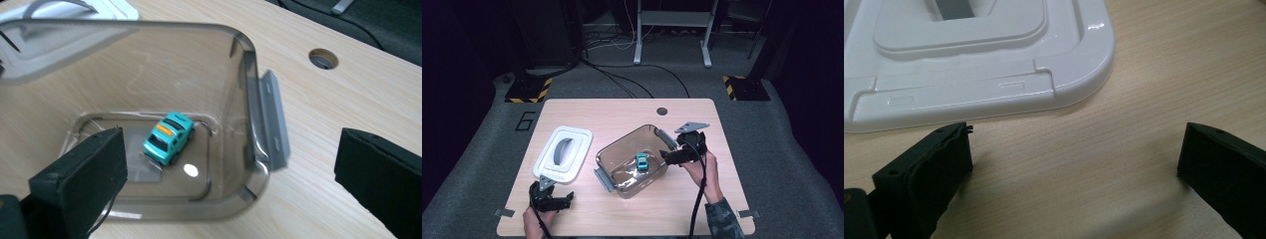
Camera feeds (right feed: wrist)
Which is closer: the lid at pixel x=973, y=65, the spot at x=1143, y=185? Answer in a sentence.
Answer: The nearer one is the spot at x=1143, y=185.
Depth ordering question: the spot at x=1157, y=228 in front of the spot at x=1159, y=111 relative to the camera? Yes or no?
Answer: yes
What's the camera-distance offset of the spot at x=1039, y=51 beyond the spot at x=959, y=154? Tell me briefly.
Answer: 1.7 inches, approximately.
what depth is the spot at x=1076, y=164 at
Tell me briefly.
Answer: Looks like 3.9 inches.
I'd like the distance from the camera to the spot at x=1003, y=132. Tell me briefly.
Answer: Depth: 4.2 inches.
